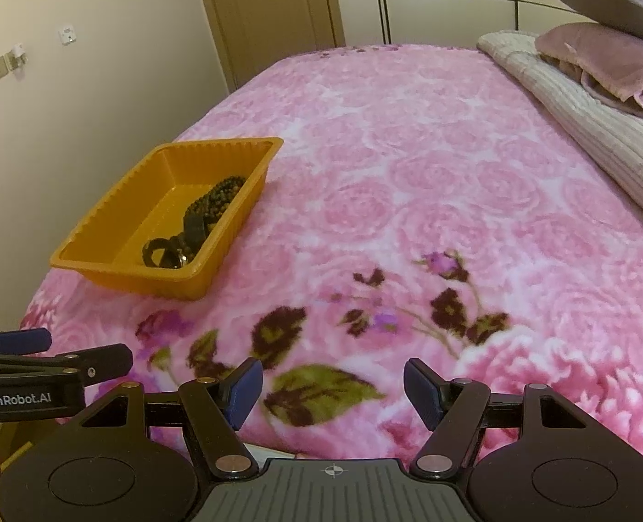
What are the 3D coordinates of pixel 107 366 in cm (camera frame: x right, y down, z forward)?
(-11.4, 5.4, 15.0)

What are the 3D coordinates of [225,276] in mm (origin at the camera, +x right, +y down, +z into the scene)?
(-94, 15, 326)

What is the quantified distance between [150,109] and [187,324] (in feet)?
5.718

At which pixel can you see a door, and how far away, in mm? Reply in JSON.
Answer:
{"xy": [269, 20], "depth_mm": 1850}

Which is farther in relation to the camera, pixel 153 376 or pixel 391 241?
pixel 391 241

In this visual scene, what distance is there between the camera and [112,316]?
11.96 inches

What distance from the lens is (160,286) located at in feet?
0.953

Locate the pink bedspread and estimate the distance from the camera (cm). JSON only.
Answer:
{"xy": [426, 171], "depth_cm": 44.3}

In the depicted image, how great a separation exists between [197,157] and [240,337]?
0.994 feet

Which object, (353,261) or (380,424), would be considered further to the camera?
(353,261)

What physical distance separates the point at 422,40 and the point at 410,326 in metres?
2.215

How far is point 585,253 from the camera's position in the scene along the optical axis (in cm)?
28.2

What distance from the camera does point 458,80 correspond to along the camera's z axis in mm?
759

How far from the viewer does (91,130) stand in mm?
1208

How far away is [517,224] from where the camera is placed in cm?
33.3

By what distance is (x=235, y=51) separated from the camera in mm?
2045

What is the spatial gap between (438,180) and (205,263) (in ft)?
1.017

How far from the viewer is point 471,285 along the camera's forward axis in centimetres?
27.7

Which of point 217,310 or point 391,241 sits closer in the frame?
point 217,310

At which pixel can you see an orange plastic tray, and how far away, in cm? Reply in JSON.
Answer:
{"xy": [104, 267], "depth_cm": 27.3}
